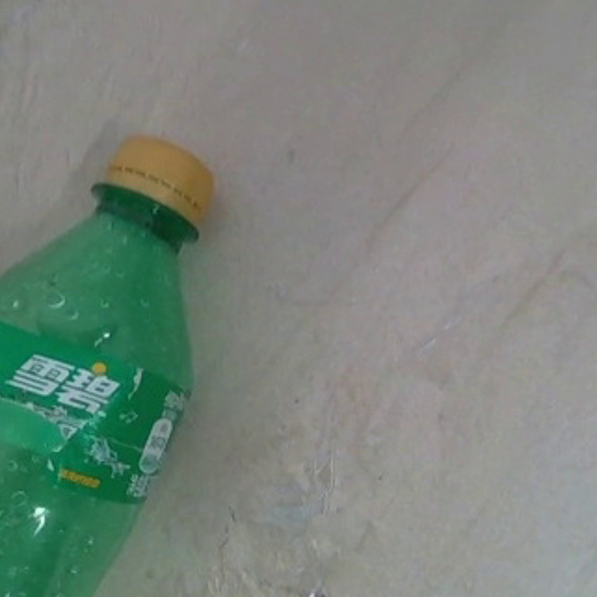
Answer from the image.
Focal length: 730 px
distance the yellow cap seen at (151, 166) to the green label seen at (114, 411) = 0.065 m
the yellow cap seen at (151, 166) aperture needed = 0.016 m
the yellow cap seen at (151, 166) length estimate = 0.028 m
